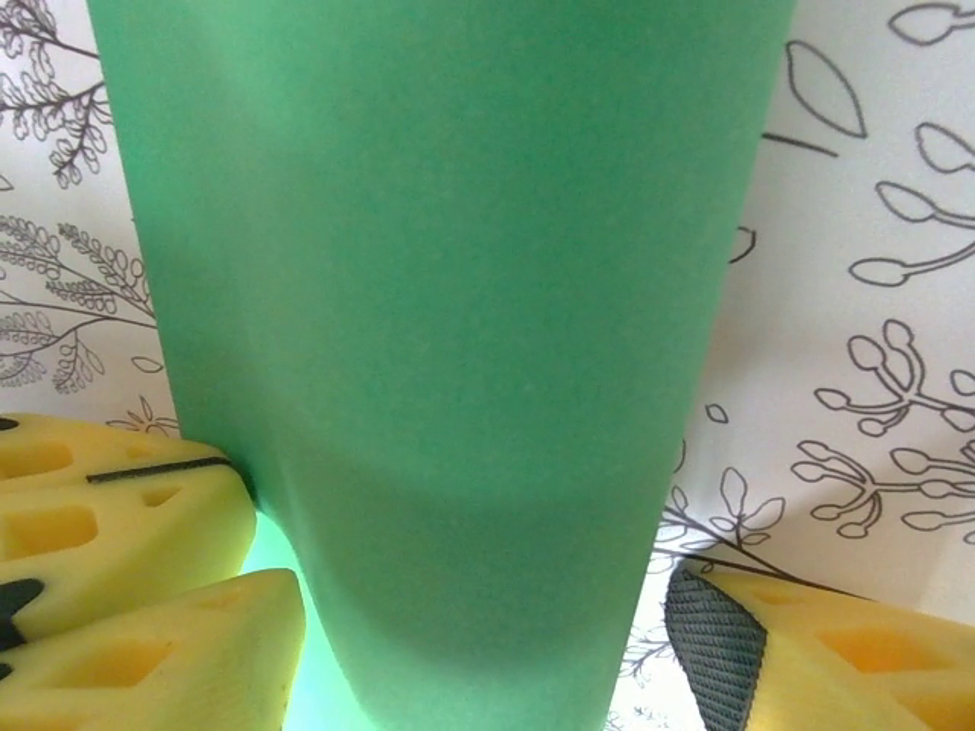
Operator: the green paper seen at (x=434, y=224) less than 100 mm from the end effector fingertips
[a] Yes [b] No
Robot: a
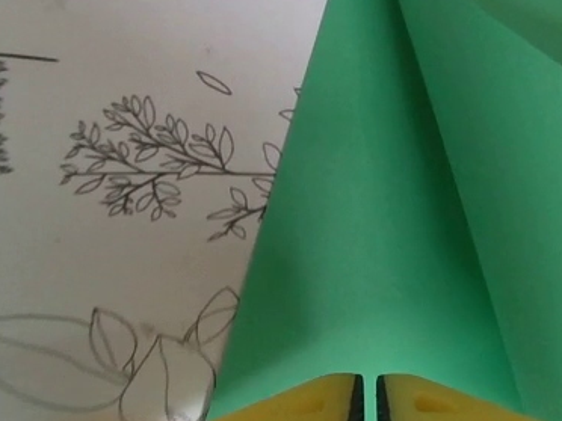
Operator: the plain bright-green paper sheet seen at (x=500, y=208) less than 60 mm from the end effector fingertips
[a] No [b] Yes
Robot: b
